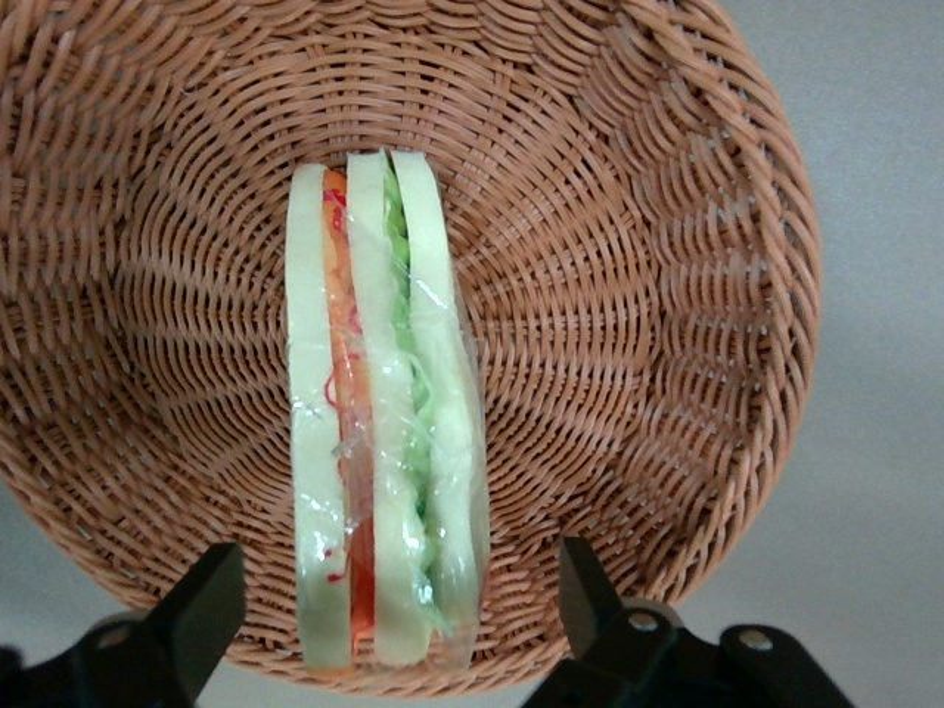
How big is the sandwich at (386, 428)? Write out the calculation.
True span: about 14.8 cm
Edge pixels: (376, 152), (396, 664)
Span in the image = sqrt((396 - 376)^2 + (664 - 152)^2) = 512 px
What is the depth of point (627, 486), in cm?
23.6
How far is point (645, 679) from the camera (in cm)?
9.0
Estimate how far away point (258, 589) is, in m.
0.25
